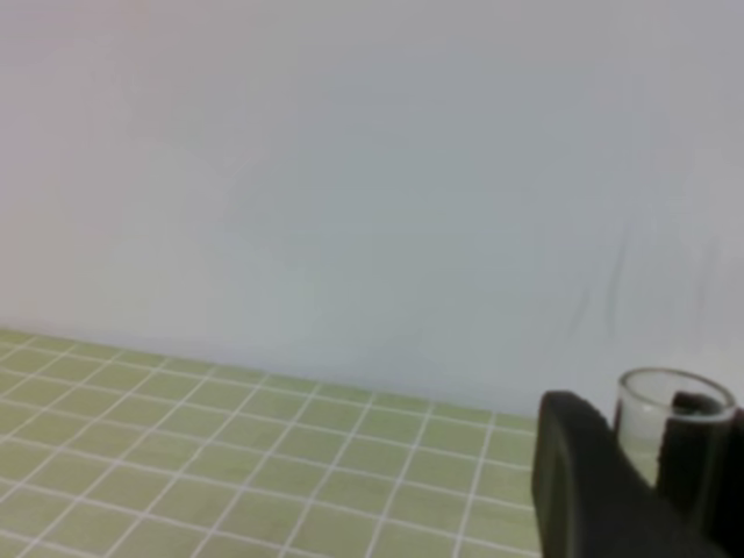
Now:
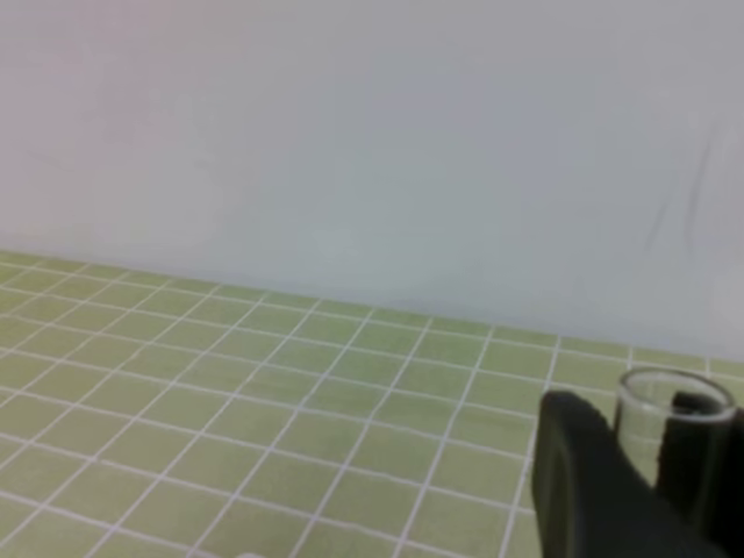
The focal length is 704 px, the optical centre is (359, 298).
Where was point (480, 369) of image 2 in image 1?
[419, 446]
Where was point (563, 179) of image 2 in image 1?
[494, 268]
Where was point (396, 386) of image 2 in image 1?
[338, 464]
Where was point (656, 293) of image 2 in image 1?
[581, 374]
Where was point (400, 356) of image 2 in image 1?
[343, 433]
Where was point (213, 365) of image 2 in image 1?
[159, 443]
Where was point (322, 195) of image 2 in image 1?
[271, 275]
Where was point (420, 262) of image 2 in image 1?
[363, 340]
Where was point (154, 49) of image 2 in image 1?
[110, 135]
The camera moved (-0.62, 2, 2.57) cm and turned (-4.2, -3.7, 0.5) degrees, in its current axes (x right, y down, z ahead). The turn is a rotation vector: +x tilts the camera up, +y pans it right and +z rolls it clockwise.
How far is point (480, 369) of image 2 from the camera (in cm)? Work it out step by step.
Same point in image 1: (419, 446)
Lens distortion: small
Corrected for the turn = (419, 446) rotated by (4.2, 3.7, -0.5) degrees = (465, 393)
Parallax in y = 393 - 369 = 24 px
Pixels from centre = 393 - 298 = 95 px
Depth = (focal length * move down - pixels from centre * move ahead) / parallax = (704 * 2 - 95 * 2.57) / 24 = (1408 - 244.15) / 24 = 1163.85 / 24 = 48.5 cm
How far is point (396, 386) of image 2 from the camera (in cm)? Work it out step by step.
Same point in image 1: (338, 464)
Lens distortion: small
Corrected for the turn = (338, 464) rotated by (4.2, 3.7, -0.5) degrees = (385, 410)
Parallax in y = 410 - 386 = 24 px
Pixels from centre = 410 - 298 = 112 px
Depth = (focal length * move down - pixels from centre * move ahead) / parallax = (704 * 2 - 112 * 2.57) / 24 = (1408 - 287.84) / 24 = 1120.16 / 24 = 46.7 cm
